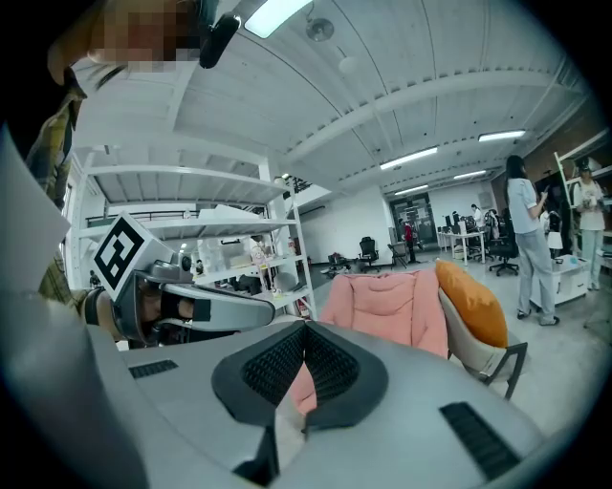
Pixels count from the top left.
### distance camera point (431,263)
331.4 cm

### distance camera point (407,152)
262.9 cm

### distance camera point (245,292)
193.2 cm

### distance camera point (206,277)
92.2 cm

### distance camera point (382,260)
444.4 cm

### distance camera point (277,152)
234.8 cm

